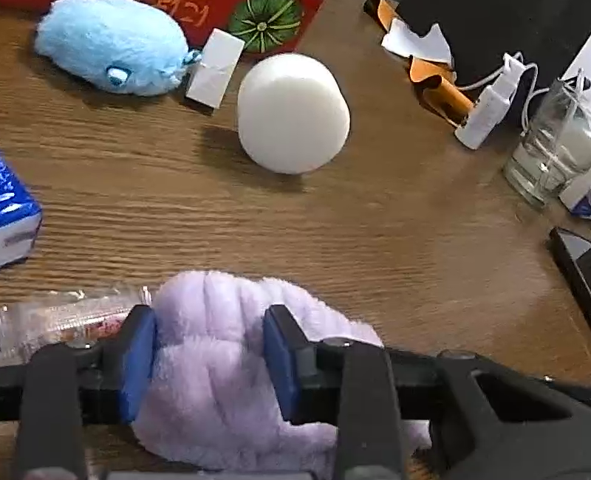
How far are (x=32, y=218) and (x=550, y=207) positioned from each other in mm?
517

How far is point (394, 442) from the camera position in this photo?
75mm

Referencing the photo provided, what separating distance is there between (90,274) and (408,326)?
157 millimetres

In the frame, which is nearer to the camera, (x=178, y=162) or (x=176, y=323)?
(x=176, y=323)

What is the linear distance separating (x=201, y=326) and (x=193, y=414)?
0.024 m

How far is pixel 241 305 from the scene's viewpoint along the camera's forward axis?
152mm

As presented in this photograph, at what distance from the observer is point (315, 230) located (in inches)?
11.43

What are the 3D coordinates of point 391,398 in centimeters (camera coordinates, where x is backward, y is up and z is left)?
(-8.7, -2.6, -1.6)

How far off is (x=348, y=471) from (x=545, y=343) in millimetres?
315

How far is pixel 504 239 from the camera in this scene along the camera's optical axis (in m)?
0.415

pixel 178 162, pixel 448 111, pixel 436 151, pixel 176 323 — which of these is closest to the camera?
pixel 176 323

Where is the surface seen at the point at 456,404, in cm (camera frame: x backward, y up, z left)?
(-8.7, -2.8, -2.7)

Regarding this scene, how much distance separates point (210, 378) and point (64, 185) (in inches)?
4.89

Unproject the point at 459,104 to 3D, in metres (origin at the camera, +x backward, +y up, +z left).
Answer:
(-0.545, 0.136, -0.174)

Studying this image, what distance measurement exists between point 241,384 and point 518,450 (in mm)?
84

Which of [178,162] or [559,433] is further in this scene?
[178,162]

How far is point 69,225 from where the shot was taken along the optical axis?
20.6 centimetres

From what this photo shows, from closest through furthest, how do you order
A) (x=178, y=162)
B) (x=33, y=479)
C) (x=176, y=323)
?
(x=33, y=479), (x=176, y=323), (x=178, y=162)

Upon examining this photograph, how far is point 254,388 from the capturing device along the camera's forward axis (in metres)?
0.141

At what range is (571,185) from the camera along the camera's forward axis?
553 millimetres

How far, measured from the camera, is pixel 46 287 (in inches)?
7.12

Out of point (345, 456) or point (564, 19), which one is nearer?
point (345, 456)

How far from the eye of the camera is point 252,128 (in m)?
0.290
